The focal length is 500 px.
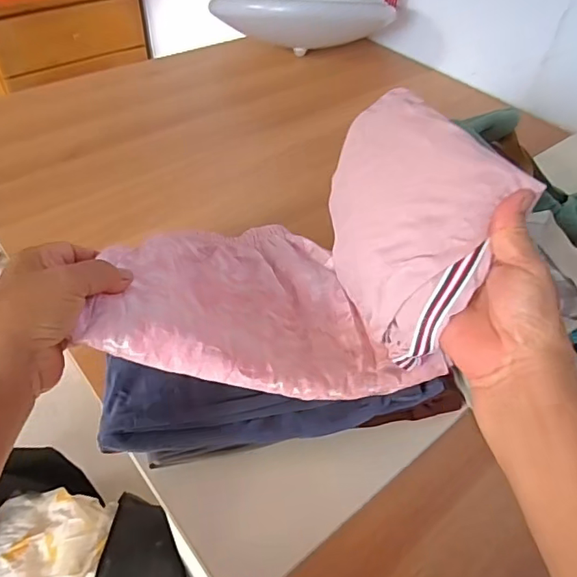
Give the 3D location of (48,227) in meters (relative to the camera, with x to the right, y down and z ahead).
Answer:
(-0.284, -0.073, 0.595)

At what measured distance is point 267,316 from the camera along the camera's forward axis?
0.43 meters

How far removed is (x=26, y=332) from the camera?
27.6 centimetres

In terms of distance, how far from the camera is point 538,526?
0.28m

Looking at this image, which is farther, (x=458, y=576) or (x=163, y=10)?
(x=163, y=10)

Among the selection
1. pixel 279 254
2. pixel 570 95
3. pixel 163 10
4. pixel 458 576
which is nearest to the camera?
pixel 458 576

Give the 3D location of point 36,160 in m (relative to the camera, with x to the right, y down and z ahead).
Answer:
(-0.342, -0.174, 0.685)

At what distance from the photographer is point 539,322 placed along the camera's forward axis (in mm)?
290

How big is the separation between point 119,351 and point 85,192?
39.9cm

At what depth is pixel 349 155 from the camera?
14.93 inches

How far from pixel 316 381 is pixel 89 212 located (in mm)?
404

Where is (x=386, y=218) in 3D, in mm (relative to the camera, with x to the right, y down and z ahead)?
(68, -48, 349)

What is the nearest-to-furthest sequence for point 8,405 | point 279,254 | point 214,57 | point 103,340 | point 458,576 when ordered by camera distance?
point 8,405, point 103,340, point 458,576, point 279,254, point 214,57

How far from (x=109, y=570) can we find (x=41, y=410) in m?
0.29

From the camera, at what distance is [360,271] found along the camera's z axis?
380mm

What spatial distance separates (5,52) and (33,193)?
1.17 m

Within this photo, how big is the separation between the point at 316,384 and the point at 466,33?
2.622 ft

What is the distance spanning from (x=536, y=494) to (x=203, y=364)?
0.692 ft

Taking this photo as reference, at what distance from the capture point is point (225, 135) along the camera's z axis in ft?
2.41

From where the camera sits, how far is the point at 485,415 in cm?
30.3

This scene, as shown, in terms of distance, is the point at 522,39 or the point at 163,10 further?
the point at 163,10

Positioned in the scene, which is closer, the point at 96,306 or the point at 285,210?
the point at 96,306

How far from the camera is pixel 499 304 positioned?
304mm
